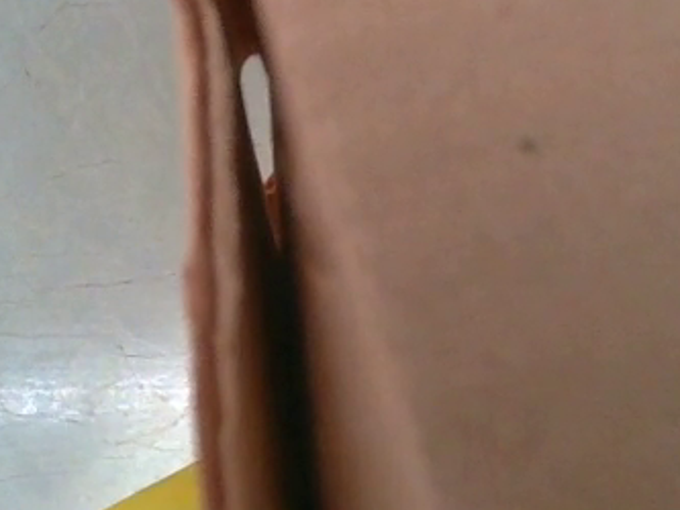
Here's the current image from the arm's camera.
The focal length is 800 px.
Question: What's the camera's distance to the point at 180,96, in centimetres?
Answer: About 20.9 cm

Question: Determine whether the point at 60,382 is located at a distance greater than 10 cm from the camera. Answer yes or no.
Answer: Yes

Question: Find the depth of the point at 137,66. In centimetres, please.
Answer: About 20.4 cm

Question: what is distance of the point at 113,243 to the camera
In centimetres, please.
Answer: About 21.9 cm

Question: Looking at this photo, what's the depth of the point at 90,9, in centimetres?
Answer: About 19.6 cm

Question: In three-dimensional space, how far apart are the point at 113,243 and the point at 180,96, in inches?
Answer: About 1.8 in

